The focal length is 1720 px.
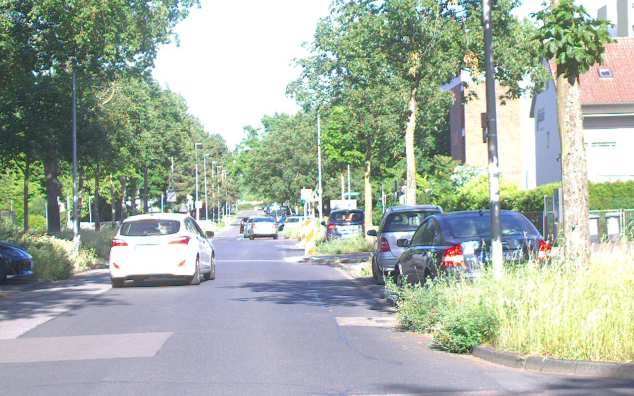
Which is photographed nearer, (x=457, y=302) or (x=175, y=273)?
(x=457, y=302)

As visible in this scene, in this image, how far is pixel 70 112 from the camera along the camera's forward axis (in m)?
57.6

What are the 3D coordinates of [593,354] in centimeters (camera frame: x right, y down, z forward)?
(252, 142, 1571)

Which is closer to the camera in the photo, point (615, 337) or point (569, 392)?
point (569, 392)

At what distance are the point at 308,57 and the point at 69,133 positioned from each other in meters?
8.50

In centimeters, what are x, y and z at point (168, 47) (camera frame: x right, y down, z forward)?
(-381, -383, 4414)

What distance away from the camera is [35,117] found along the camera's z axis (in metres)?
58.5

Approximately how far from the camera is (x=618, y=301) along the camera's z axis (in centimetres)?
1604

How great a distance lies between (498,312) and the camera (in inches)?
700

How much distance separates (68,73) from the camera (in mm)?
57286

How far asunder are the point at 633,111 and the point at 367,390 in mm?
66344

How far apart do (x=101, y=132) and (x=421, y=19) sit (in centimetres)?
2078

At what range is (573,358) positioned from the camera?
15810 mm

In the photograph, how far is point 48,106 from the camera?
189 ft

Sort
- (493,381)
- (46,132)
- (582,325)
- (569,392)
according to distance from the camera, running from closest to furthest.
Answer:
(569,392) < (493,381) < (582,325) < (46,132)

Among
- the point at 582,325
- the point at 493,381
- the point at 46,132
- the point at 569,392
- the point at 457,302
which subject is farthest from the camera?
the point at 46,132

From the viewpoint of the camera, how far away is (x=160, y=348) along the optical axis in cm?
1837

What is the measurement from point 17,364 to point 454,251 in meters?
8.69

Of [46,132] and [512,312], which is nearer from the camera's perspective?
[512,312]

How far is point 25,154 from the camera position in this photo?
184 feet

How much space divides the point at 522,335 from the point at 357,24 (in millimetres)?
24160

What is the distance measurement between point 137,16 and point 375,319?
57.0 feet

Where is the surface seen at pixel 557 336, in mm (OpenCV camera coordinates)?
(2275, 1300, 16330)
